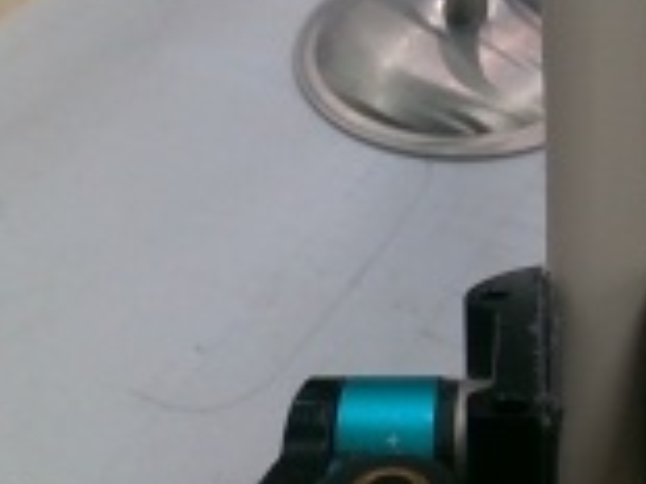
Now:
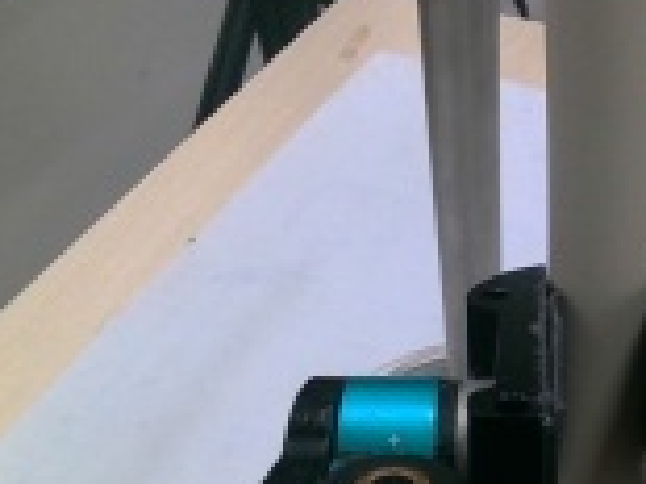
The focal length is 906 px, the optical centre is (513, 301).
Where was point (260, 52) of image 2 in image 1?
out of view
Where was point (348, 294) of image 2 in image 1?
out of view
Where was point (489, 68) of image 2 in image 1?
out of view
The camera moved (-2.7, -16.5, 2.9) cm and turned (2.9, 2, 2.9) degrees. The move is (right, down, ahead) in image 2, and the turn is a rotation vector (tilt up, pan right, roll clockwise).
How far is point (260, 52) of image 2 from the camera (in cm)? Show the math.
In image 1: out of view, so can't triangulate
Depth ~ 140.5 cm
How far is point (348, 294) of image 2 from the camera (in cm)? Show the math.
In image 1: out of view, so can't triangulate
Depth ~ 44.2 cm
